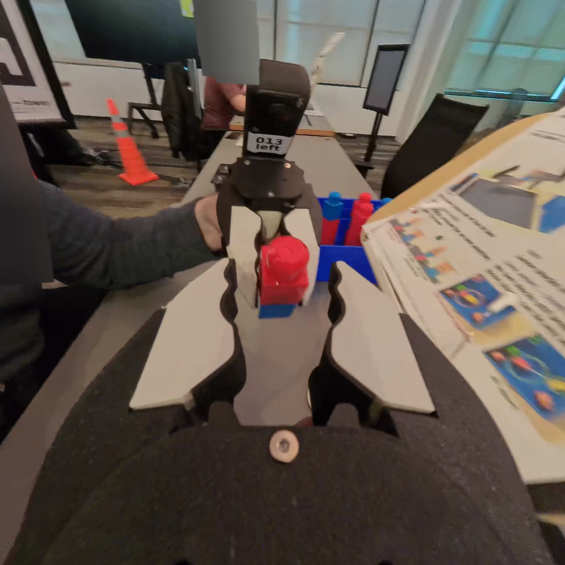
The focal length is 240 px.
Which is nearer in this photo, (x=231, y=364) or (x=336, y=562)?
(x=336, y=562)

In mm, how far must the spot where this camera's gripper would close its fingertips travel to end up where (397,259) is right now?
183

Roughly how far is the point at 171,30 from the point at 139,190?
6.263ft

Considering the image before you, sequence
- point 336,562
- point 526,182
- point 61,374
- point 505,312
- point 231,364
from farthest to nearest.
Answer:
point 61,374
point 526,182
point 505,312
point 231,364
point 336,562

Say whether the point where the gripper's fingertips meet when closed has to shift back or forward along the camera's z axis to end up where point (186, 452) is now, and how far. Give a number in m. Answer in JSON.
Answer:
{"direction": "back", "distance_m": 0.095}

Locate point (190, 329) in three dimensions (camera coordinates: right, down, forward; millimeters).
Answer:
(-32, 16, 81)

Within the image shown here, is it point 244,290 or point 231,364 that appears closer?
point 231,364

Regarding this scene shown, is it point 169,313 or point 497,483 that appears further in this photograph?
point 169,313

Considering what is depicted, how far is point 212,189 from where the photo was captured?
0.942 metres

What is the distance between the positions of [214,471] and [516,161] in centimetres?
36.6

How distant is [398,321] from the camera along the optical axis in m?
0.086

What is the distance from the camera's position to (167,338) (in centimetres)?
7.8

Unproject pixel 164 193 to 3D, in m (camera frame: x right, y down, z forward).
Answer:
(-1.210, -0.917, 2.433)

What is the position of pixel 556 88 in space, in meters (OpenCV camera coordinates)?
(4.700, -3.336, 4.069)

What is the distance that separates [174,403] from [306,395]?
0.310m

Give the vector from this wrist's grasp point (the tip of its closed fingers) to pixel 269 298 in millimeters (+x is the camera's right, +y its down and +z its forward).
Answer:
(-10, 22, 33)

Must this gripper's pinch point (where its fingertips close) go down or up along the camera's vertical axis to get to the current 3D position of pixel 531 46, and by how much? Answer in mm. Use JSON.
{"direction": "up", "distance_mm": 3683}

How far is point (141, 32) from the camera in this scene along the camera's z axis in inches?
104.83

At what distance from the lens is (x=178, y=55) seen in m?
2.798

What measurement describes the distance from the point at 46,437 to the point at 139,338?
35.3 cm

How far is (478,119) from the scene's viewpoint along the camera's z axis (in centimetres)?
91.7

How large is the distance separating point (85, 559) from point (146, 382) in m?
0.033

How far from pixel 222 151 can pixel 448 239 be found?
1.359m

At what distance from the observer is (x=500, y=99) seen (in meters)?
4.132

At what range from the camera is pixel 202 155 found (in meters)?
2.143

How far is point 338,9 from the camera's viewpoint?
359.4 centimetres

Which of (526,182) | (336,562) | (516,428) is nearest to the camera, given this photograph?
(336,562)
